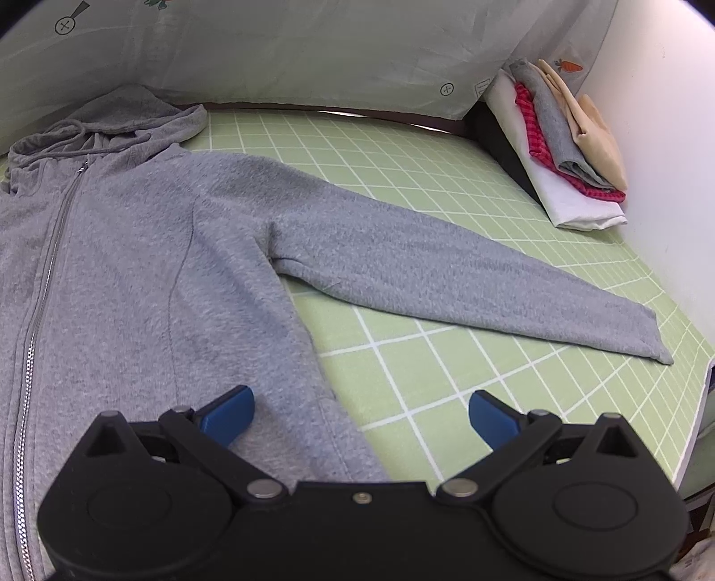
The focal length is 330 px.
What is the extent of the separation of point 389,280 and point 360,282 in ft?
0.099

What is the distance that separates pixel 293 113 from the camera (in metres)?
0.476

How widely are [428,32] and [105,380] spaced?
0.561 metres

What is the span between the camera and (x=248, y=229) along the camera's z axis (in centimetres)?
20.7

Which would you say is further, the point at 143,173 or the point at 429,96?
the point at 429,96

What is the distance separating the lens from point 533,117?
47.5cm

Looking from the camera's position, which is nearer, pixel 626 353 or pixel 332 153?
pixel 626 353

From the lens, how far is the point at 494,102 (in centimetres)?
54.6

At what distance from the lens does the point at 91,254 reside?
179mm

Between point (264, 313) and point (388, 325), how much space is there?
84 mm

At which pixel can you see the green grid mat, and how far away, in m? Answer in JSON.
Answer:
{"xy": [447, 402], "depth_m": 0.195}

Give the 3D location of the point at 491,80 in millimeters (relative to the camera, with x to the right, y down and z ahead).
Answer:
(248, -456, 516)

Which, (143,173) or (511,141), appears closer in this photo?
(143,173)

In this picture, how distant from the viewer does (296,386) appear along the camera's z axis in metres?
0.156

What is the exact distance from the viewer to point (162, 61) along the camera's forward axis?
10.92 inches

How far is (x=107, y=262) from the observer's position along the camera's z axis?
0.592 feet

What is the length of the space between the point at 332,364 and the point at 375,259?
0.338 feet

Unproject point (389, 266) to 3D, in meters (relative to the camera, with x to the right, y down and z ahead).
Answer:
(0.018, -0.035, 0.260)

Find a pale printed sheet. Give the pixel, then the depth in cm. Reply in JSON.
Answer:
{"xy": [313, 54], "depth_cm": 35.7}

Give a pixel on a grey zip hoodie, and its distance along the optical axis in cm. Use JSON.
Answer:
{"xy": [134, 268], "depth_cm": 18.4}
